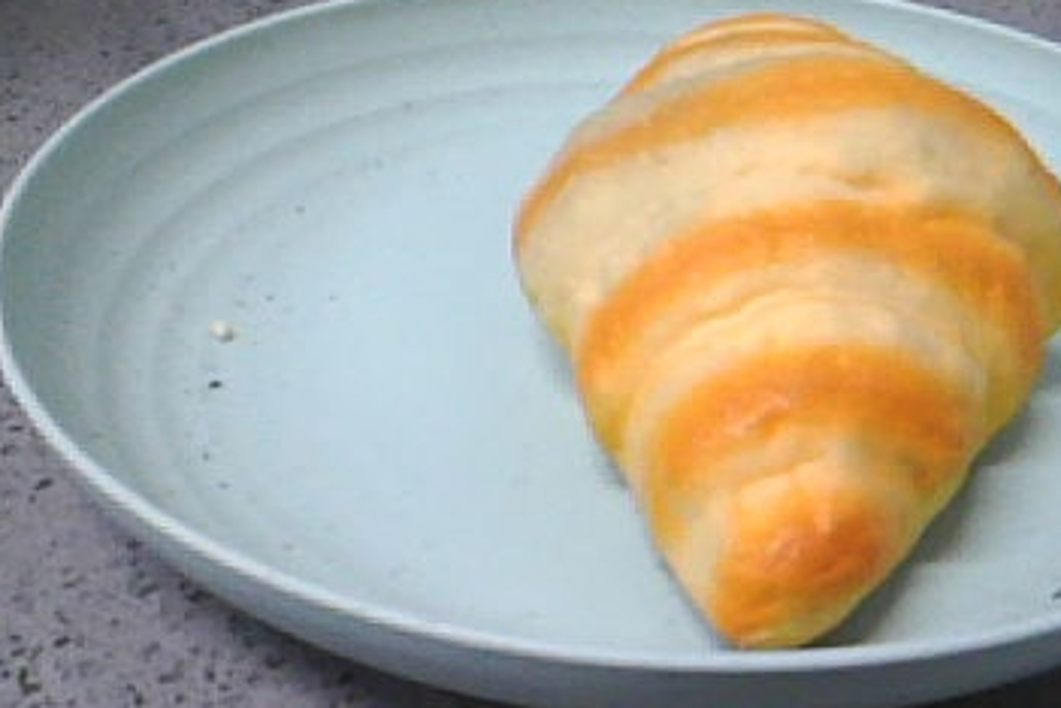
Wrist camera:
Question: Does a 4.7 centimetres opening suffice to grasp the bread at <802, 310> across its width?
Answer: No

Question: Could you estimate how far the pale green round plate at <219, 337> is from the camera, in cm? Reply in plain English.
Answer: The camera sees the pale green round plate at <219, 337> at a depth of 23.6 centimetres.

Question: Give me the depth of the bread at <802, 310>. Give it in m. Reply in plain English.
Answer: The camera sees the bread at <802, 310> at a depth of 0.188 metres.

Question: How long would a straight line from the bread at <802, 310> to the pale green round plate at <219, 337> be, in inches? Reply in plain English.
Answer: The bread at <802, 310> and the pale green round plate at <219, 337> are 4.0 inches apart.

